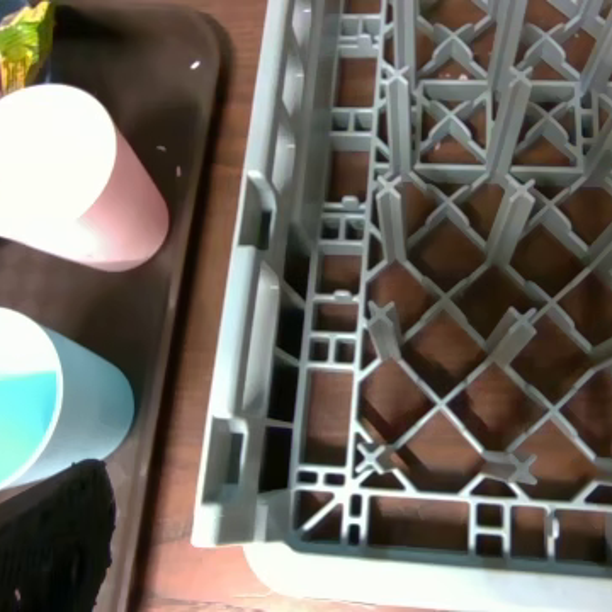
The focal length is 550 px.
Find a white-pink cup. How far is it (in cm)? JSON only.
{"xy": [56, 187], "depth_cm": 26.7}
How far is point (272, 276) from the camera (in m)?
0.236
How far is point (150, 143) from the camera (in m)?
0.343
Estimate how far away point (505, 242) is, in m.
0.263
